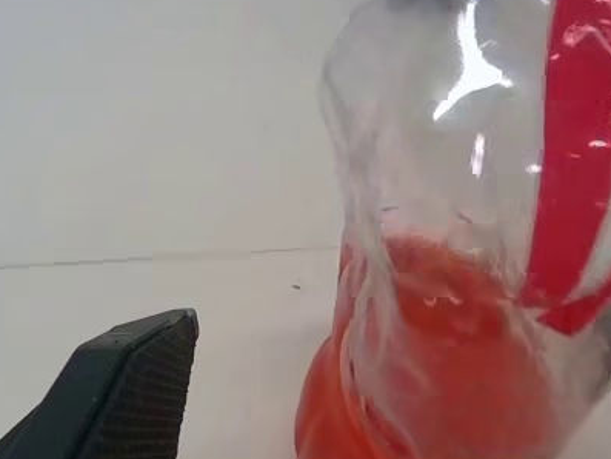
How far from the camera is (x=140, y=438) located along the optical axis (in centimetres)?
7.6

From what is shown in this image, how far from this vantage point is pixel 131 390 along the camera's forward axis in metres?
0.074

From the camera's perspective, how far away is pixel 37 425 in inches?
2.58

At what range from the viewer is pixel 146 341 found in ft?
0.270

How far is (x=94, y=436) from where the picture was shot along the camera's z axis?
0.212 ft

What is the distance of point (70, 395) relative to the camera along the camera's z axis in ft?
0.229
